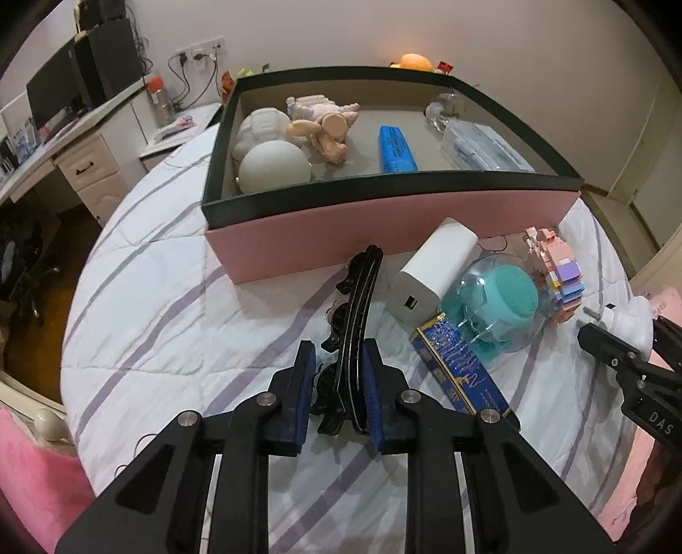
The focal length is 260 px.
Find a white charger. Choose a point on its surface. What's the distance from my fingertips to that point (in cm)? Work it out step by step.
Where the fingertips would meet: pixel (334, 349), depth ≈ 13.1 cm
White charger: pixel (431, 273), depth ≈ 11.0 cm
Forward = object depth - fingertip depth = 11.0 - 13.1 = -2.1 cm
Right of the fingertips ≈ 4.2 cm
Down from the fingertips ≈ -3.8 cm
Straight-line distance = √(forward² + right² + down²) = √((-2.1)² + 4.2² + (-3.8)²) = 6.0 cm
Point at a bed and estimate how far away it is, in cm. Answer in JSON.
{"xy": [171, 307], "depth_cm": 13.3}
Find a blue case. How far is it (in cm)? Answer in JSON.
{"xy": [397, 149], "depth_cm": 18.6}
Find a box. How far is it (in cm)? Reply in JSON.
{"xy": [384, 222], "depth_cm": 13.0}
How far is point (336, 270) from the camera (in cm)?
14.9
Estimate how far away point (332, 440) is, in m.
0.101
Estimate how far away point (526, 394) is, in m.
0.108
